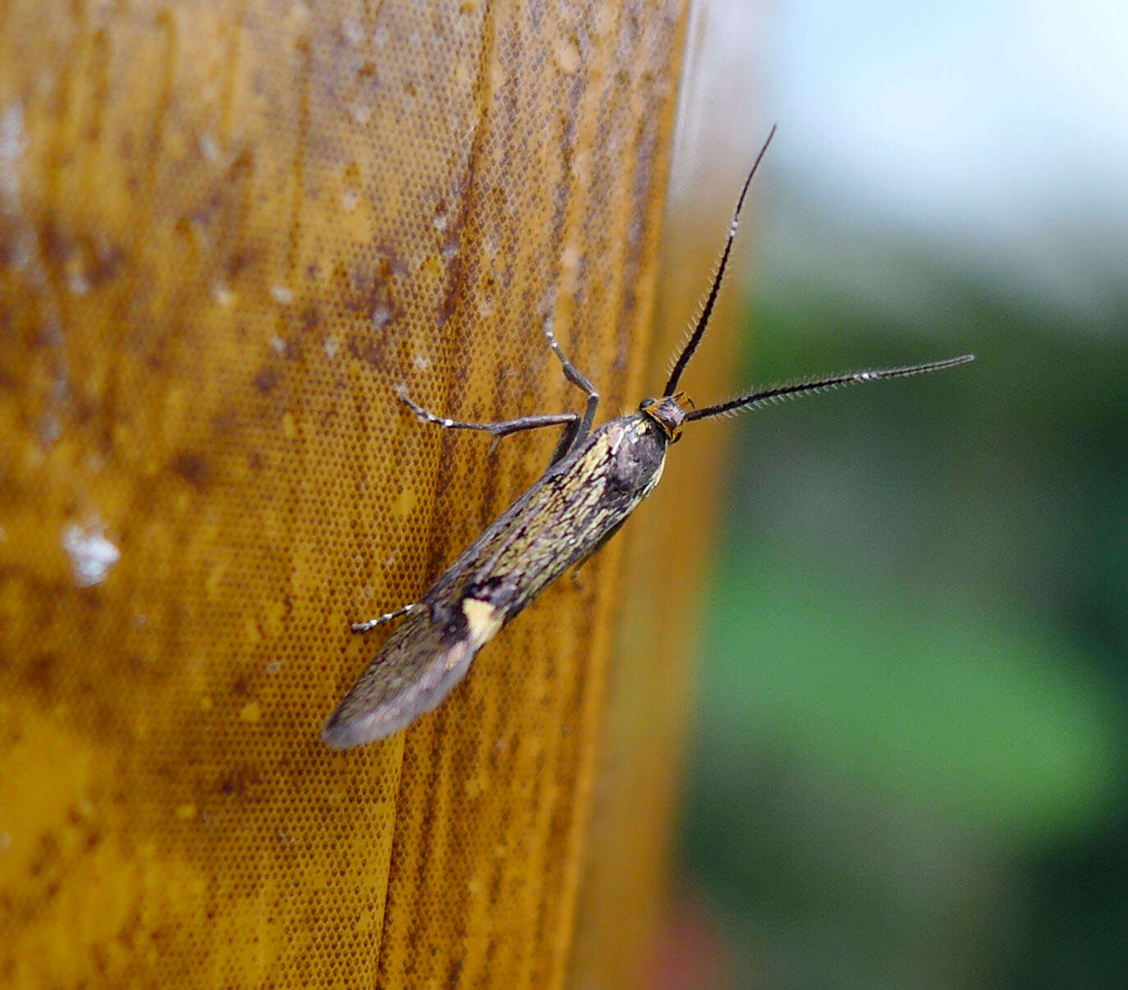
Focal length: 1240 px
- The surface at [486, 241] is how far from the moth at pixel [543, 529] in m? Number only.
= 0.005
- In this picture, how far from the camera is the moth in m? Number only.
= 0.021
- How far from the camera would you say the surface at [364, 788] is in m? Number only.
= 0.018
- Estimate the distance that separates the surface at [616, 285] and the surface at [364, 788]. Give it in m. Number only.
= 0.009
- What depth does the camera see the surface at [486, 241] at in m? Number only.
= 0.019
